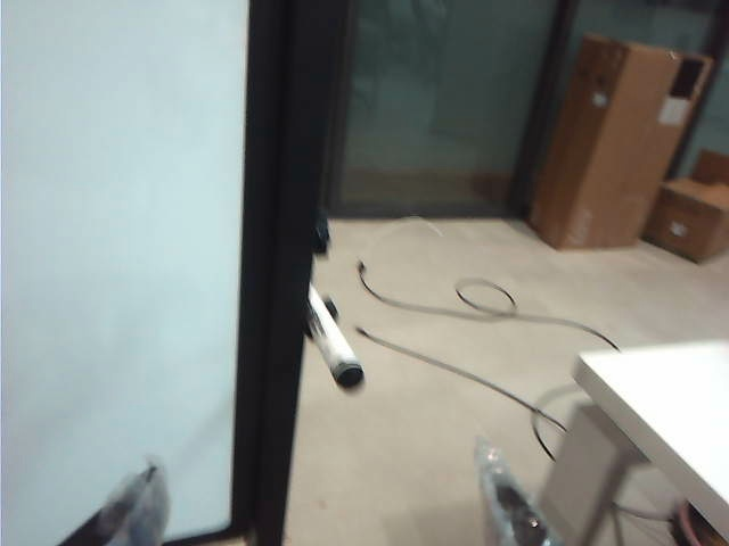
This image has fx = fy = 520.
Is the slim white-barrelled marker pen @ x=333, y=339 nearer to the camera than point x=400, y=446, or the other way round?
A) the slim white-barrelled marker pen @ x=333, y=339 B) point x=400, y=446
A)
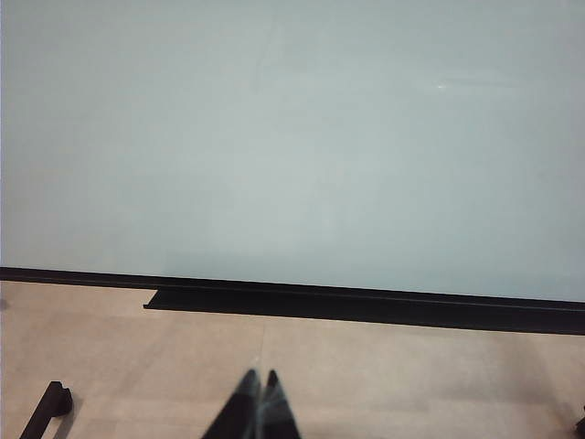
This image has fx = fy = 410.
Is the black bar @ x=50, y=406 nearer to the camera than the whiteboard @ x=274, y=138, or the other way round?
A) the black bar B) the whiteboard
A)
